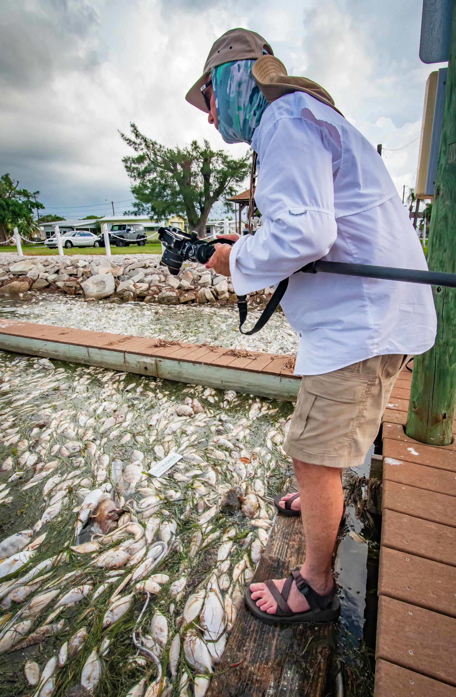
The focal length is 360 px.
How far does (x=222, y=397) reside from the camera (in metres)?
3.19

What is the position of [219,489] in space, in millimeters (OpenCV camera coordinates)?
(-51, 821, 2094)

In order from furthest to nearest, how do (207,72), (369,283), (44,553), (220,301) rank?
(220,301), (44,553), (207,72), (369,283)

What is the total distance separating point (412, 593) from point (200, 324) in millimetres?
4753

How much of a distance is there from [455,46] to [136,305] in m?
6.18

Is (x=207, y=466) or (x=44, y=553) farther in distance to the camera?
(x=207, y=466)

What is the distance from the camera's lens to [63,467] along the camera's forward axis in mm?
2285

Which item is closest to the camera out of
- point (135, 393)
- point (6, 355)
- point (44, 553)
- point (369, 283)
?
point (369, 283)

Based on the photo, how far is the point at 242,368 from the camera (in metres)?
3.12

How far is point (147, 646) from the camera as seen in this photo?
4.14 feet

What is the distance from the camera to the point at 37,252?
1698 cm

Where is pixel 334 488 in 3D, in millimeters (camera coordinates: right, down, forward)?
(337, 445, 1141)

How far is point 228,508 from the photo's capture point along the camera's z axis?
193 centimetres

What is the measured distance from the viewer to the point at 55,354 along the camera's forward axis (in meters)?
3.99

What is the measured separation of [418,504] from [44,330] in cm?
412

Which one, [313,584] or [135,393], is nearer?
[313,584]

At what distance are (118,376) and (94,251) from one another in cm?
1547

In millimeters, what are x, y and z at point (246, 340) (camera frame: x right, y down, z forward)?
(241, -111, 4699)

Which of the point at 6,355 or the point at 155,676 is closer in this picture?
the point at 155,676

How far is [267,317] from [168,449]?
5.33ft

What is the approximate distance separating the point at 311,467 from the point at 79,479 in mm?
1615

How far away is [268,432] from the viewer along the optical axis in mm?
2678

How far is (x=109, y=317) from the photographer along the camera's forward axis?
20.5 ft
